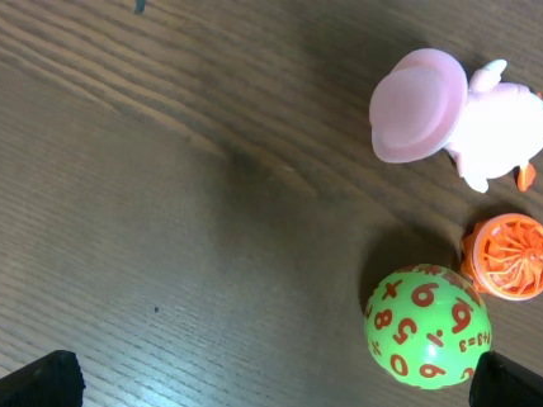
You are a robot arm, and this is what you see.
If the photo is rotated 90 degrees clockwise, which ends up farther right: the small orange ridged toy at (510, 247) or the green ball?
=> the small orange ridged toy
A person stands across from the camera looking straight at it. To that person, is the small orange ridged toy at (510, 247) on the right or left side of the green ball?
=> left
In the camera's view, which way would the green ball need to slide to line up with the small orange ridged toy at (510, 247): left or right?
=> right
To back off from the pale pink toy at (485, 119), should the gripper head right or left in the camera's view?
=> left
